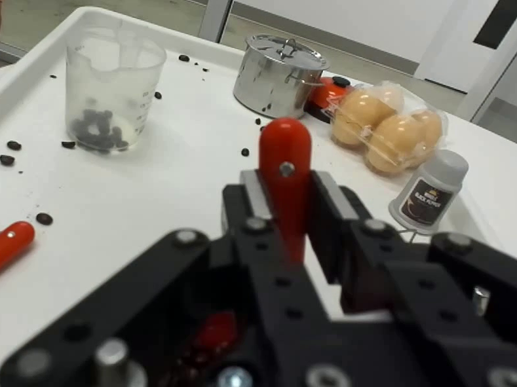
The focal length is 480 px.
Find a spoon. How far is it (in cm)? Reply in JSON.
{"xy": [285, 177], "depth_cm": 16.2}
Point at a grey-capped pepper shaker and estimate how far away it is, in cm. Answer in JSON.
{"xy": [432, 194], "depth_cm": 40.9}
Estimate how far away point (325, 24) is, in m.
2.978
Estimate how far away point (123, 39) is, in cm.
42.6
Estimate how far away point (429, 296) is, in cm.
9.5
